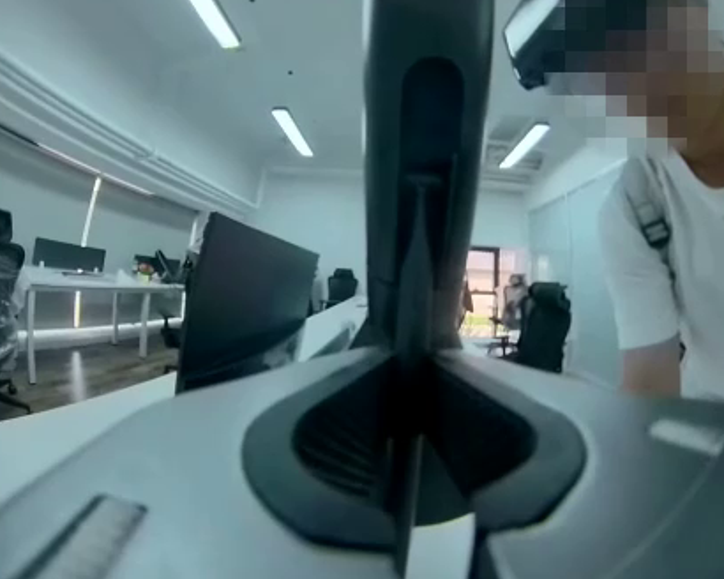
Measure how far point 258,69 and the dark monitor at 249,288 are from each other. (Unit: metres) 3.50 meters
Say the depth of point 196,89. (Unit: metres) 2.79 meters
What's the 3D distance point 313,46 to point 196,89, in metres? 1.90 meters
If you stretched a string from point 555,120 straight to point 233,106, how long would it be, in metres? 4.94 meters
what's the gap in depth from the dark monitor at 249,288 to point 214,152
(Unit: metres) 3.08 meters
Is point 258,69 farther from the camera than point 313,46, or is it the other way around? Point 258,69
